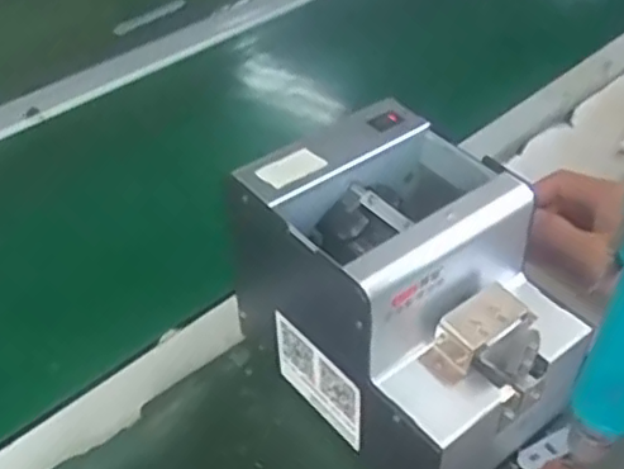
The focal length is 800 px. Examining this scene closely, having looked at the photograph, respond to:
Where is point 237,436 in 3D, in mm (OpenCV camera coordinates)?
(-45, 123, 494)

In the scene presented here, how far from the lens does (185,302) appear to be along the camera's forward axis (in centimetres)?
102.1

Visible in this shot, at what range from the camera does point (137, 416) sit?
49.7 cm

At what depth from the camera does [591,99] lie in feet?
2.473

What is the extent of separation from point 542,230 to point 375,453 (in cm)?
20.1

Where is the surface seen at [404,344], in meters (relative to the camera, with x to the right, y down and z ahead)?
(0.050, 0.059, 0.431)

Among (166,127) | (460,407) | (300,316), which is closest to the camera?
(460,407)

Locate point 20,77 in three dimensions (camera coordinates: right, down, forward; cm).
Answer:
(-35.3, -19.0, 101.2)

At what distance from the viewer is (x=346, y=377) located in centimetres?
43.9

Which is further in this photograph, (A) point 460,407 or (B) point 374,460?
(B) point 374,460

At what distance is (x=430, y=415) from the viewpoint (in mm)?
406

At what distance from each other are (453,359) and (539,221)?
16.8 cm

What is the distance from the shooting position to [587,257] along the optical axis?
53.3cm

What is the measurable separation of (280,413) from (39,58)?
0.693 meters

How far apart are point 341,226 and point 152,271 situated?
562 mm

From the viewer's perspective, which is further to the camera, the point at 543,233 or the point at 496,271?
the point at 543,233

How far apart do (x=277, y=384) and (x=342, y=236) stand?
4.09 inches

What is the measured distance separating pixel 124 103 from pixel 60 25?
0.196 m

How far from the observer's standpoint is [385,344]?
1.400ft

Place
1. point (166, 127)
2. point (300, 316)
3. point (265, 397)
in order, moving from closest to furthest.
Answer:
point (300, 316) → point (265, 397) → point (166, 127)

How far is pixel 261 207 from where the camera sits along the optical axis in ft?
1.411

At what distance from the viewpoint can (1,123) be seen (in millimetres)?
786

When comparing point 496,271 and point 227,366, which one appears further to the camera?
point 227,366
